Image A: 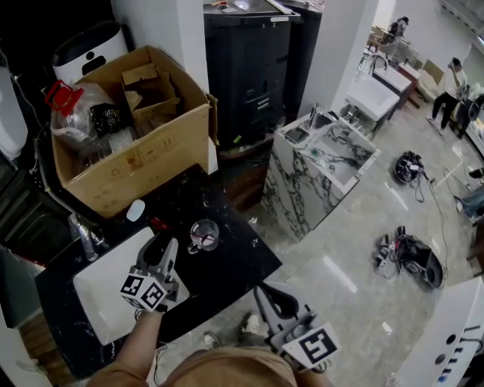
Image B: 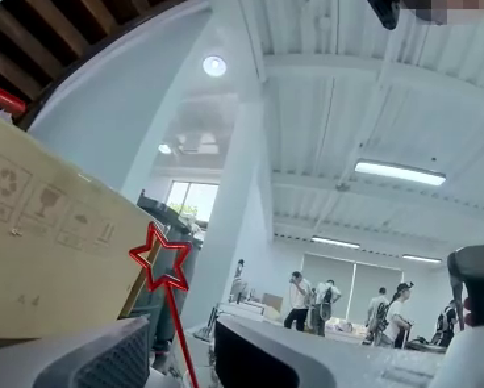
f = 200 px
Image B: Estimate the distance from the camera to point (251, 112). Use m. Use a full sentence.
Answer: The range from the camera to point (251, 112) is 1.83 m.
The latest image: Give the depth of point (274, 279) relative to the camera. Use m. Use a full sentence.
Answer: The distance between the lens and point (274, 279) is 5.64 m.
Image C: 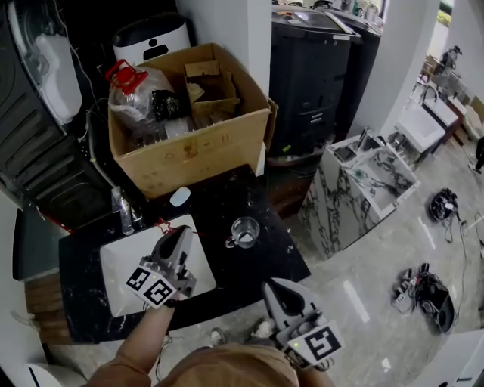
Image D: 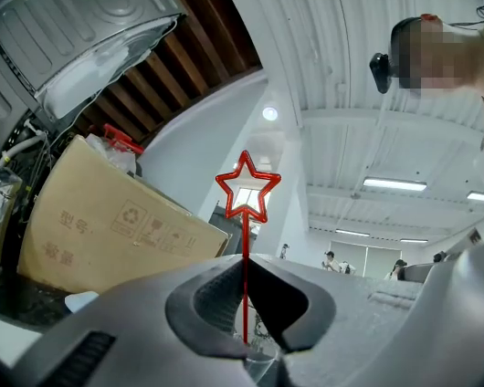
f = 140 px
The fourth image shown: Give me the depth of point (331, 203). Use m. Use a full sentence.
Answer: In camera coordinates, point (331, 203) has a depth of 3.34 m.
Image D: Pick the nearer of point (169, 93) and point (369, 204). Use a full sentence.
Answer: Measured from the camera, the closer of point (169, 93) and point (369, 204) is point (169, 93).
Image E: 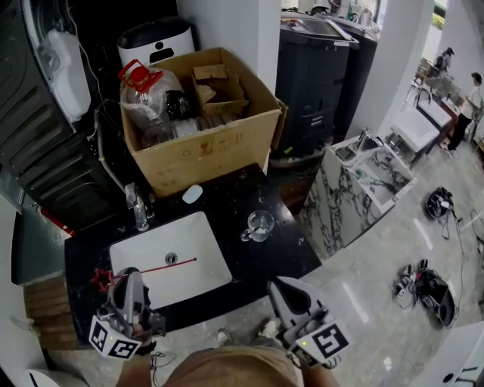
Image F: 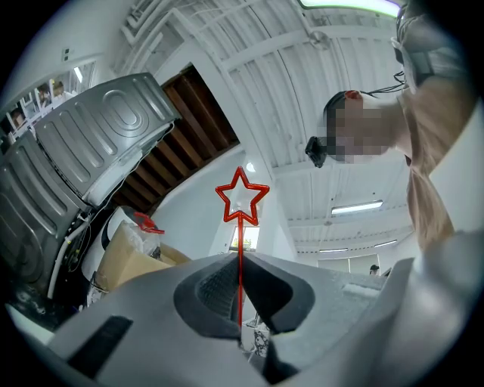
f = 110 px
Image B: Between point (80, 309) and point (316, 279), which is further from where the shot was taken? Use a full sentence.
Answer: Of point (316, 279) and point (80, 309), the one farther from the camera is point (316, 279).
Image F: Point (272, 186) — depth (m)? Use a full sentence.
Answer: The photo places point (272, 186) at a depth of 2.01 m.
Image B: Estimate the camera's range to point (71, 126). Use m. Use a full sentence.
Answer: Point (71, 126) sits 0.89 m from the camera.
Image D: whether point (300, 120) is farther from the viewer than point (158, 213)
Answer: yes
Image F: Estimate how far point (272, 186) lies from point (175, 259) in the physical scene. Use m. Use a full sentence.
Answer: A string stretched from point (175, 259) to point (272, 186) would measure 1.78 m.
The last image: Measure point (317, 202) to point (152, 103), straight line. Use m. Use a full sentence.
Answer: The segment joining point (317, 202) and point (152, 103) has a length of 3.10 m.
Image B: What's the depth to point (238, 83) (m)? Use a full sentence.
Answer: The z-distance from the camera to point (238, 83) is 1.74 m.
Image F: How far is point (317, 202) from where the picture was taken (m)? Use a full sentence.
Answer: Looking through the camera, point (317, 202) is about 2.35 m away.
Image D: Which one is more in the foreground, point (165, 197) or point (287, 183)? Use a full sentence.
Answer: Comparing point (165, 197) and point (287, 183), the smaller distance from the camera belongs to point (165, 197).
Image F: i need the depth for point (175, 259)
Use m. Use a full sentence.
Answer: From where the picture was taken, point (175, 259) is about 0.82 m away.
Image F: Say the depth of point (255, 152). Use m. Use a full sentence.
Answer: From where the picture was taken, point (255, 152) is about 1.59 m away.
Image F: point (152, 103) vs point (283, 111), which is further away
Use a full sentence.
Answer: Of point (152, 103) and point (283, 111), the camera is farther from point (283, 111).
